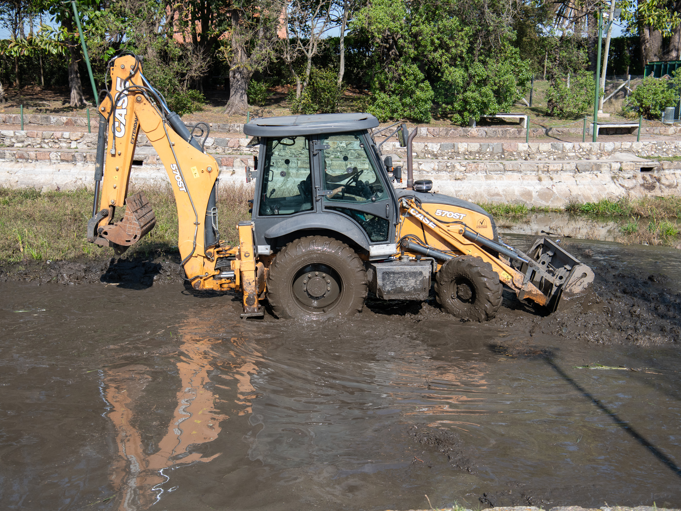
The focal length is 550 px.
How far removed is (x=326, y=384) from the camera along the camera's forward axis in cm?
512

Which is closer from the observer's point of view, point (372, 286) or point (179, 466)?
point (179, 466)

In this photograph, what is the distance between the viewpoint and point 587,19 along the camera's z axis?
84.4 feet

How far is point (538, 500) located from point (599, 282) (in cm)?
508

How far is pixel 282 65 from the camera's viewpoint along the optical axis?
24.3 m

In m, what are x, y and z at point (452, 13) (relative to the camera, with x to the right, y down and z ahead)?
(4.22, -9.10, 20.78)

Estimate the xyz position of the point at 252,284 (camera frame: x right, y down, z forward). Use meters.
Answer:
(-1.00, 0.33, 6.33)

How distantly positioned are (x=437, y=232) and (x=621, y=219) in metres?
8.77

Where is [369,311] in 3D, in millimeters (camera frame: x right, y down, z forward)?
(368, 717, 7110)

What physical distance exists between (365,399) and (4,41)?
23.7 metres

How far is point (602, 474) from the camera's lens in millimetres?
3789

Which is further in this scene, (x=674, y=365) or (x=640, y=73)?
(x=640, y=73)

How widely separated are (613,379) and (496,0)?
62.9 feet

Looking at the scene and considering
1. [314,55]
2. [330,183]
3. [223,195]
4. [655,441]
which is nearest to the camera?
[655,441]

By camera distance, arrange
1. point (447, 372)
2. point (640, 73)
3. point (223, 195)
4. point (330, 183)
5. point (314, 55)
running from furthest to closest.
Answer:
1. point (640, 73)
2. point (314, 55)
3. point (223, 195)
4. point (330, 183)
5. point (447, 372)

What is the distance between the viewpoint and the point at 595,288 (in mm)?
7428

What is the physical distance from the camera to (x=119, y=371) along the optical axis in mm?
5273

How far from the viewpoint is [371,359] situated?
5692mm

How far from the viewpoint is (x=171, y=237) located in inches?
386

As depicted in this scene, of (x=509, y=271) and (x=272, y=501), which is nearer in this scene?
(x=272, y=501)

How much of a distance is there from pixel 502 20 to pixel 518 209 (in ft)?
31.9

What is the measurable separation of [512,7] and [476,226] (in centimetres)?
1812

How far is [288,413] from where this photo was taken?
459 cm
